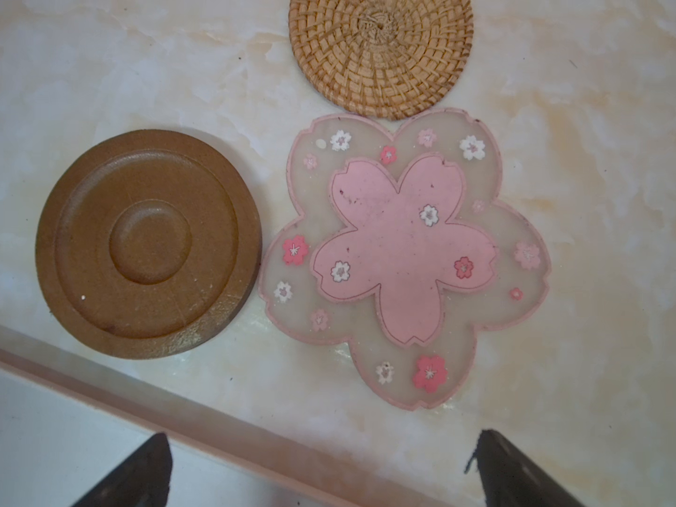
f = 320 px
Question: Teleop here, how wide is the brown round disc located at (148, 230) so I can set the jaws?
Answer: Roughly 111 millimetres

